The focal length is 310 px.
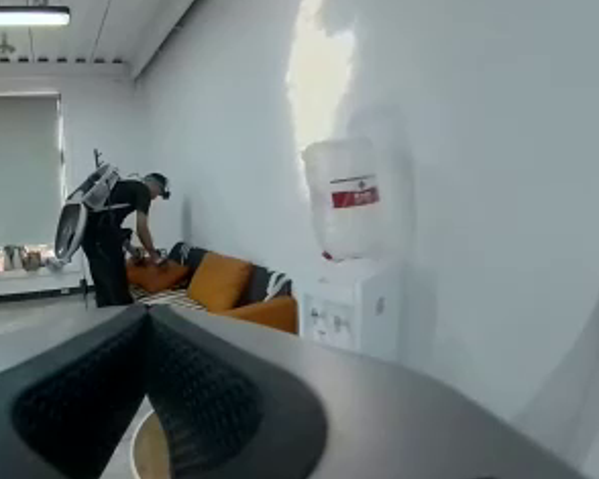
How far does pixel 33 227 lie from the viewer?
2.68m

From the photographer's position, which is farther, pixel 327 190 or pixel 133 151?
pixel 133 151

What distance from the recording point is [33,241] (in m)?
2.70

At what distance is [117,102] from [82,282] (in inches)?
90.65

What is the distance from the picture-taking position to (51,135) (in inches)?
105.43

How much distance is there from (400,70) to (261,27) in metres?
0.95

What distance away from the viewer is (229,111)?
2.04 m

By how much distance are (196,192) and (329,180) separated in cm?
171.9

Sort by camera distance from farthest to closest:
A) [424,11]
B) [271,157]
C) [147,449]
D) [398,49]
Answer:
[271,157] > [398,49] > [424,11] > [147,449]

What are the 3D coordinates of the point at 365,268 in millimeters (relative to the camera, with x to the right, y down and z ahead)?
(247, 107, 1264)

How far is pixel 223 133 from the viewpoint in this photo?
7.064 ft

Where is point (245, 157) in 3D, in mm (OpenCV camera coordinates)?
(-336, -534, 2016)

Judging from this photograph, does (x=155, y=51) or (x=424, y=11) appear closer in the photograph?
(x=424, y=11)

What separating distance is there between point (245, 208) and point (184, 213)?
104.6 cm

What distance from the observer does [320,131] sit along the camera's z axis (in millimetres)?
1536

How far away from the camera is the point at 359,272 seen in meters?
1.23

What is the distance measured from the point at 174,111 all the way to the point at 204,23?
986mm

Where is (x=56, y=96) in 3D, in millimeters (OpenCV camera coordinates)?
(-2813, -1668, 2618)

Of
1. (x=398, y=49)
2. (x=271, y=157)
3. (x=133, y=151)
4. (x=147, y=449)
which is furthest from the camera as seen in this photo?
(x=133, y=151)

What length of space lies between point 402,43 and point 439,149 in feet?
1.39

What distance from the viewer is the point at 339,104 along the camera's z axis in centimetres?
141.9

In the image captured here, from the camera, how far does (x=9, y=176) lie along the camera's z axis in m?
2.40

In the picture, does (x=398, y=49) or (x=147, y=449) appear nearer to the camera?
(x=147, y=449)
